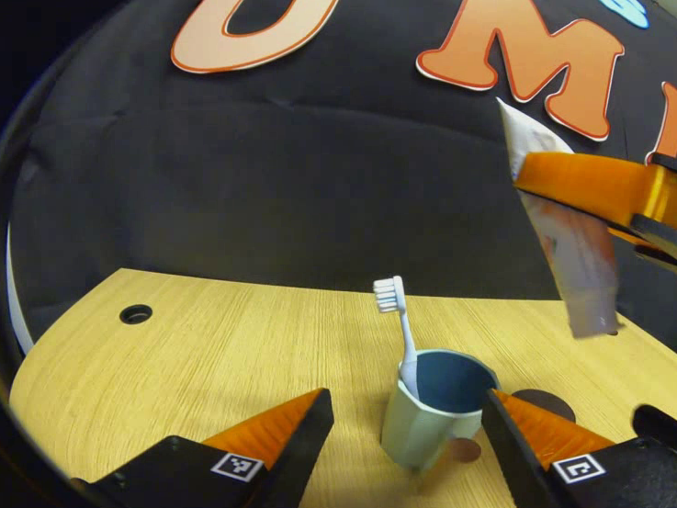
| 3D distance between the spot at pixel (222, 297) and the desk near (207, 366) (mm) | 161 |
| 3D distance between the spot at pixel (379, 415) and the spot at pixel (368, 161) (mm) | 369 |
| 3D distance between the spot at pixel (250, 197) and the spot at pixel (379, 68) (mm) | 281 |
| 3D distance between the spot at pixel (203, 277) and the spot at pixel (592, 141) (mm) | 743 |
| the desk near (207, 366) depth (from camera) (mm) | 298 |
